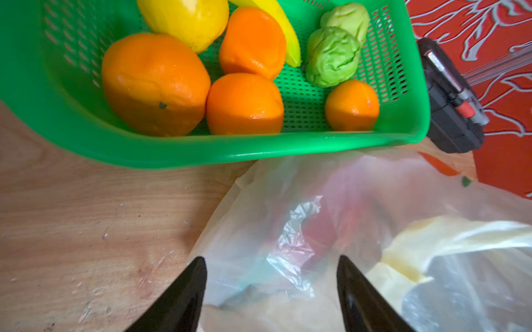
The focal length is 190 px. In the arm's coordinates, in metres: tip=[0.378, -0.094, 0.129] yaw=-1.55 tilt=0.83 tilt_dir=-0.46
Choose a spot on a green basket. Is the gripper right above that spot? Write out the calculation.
Green basket: pixel (58, 35)
Where the gripper would land: (219, 238)
Offset right in the picture ≈ -0.115 m
Offset up in the picture ≈ 0.117 m
Picture right, in the arm's axes = (cos(yaw), sin(yaw)) = (cos(-1.55), sin(-1.55)) = (0.021, -1.000)
Picture up, in the arm's axes = (-sin(yaw), cos(yaw)) = (1.000, 0.021)
Move = offset right * picture right + offset up * picture up = -0.115 * (0.021, -1.000) + 0.117 * (1.000, 0.021) = (0.115, 0.117) m
Target = tip + move = (0.378, -0.094) + (0.115, 0.117) = (0.493, 0.023) m
Length of the move = sqrt(0.115^2 + 0.117^2) = 0.164 m
Lined up (within 0.02 m)? 0.164 >= 0.02, so no
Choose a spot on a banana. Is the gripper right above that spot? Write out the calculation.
Banana: pixel (294, 60)
Where the gripper would land: (219, 238)
Offset right in the picture ≈ 0.078 m
Offset up in the picture ≈ 0.206 m
Picture right, in the arm's axes = (cos(yaw), sin(yaw)) = (cos(-1.55), sin(-1.55)) = (0.021, -1.000)
Picture up, in the arm's axes = (-sin(yaw), cos(yaw)) = (1.000, 0.021)
Move = offset right * picture right + offset up * picture up = 0.078 * (0.021, -1.000) + 0.206 * (1.000, 0.021) = (0.208, -0.074) m
Target = tip + move = (0.378, -0.094) + (0.208, -0.074) = (0.586, -0.168) m
Length of the move = sqrt(0.208^2 + (-0.074)^2) = 0.221 m
Lined up (within 0.02 m)? 0.221 >= 0.02, so no
